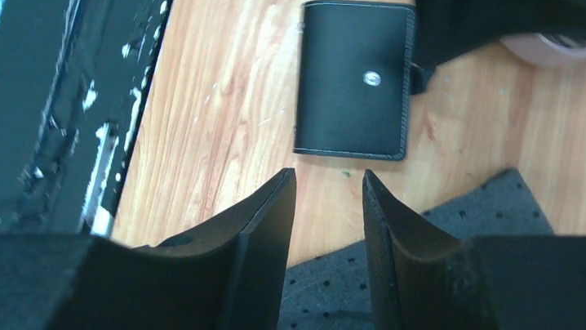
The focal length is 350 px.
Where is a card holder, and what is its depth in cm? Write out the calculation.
Pixel: (358, 33)
Edge pixels: (349, 157), (359, 1)
Size in pixels = sqrt((359 - 349)**2 + (157 - 1)**2) = 156 px
True size ~ 10.4 cm
Depth = focal length * true size / size in pixels = 350 * 10.4 / 156 = 23.3 cm
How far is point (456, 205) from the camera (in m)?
0.231
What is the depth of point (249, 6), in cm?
25.9
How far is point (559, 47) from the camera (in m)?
0.210
